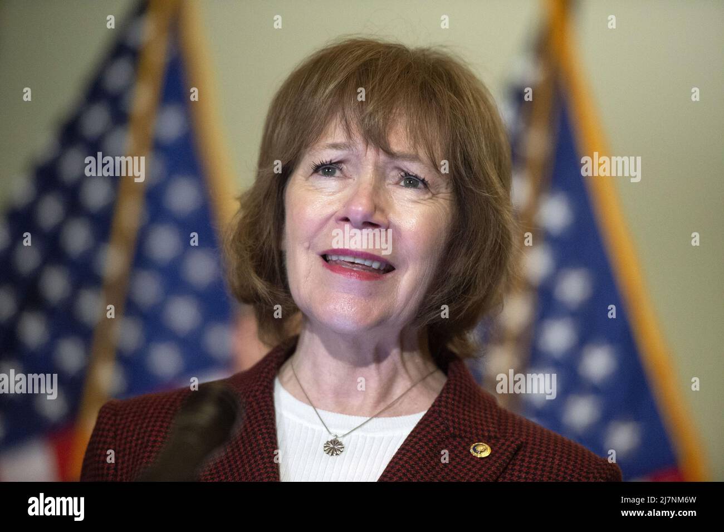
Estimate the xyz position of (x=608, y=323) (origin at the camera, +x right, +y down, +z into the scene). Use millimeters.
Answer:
(771, 181, 2244)

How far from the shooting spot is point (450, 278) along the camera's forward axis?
1508 millimetres

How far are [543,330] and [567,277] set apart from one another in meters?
0.19

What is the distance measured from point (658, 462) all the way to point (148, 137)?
1.88 meters

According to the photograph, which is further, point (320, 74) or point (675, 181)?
point (675, 181)

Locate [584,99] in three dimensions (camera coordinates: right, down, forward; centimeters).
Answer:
(70, -53, 227)

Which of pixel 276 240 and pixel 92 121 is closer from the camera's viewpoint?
pixel 276 240

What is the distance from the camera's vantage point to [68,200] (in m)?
2.21

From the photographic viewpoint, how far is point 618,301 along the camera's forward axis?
2.25 metres

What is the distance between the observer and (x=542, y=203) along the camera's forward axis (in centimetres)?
229

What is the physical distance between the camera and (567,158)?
2334mm

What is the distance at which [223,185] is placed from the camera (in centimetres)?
226

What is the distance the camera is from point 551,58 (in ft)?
7.38

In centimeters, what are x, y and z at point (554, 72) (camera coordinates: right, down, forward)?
(62, -62, 229)

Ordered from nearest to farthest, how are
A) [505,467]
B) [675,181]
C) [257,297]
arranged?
[505,467] → [257,297] → [675,181]

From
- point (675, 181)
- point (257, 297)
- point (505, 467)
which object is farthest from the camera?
point (675, 181)

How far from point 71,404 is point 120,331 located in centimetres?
26

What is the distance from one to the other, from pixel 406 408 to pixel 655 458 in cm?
116

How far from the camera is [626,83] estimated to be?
2.22 m

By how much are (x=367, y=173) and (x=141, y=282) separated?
1141 mm

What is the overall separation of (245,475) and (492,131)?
830 millimetres

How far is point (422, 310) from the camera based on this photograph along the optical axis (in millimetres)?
1505
